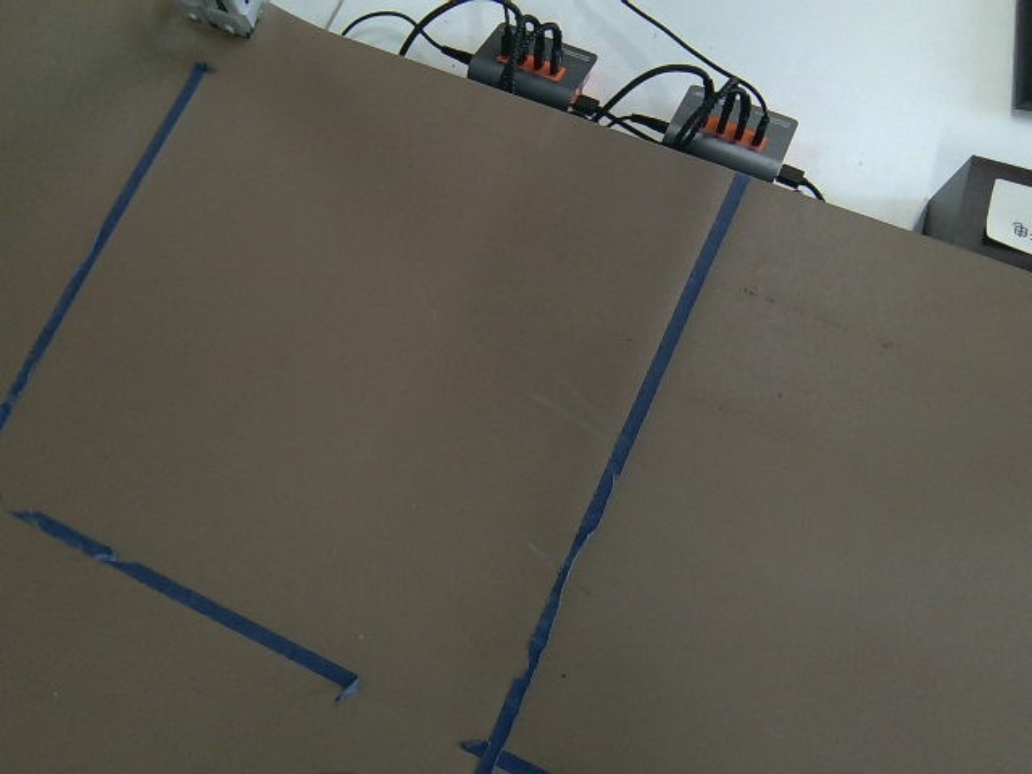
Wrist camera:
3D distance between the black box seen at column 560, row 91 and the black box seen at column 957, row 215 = 0.310 meters.
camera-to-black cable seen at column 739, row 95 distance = 0.564 meters.
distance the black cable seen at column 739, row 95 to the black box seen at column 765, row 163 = 0.055 meters.
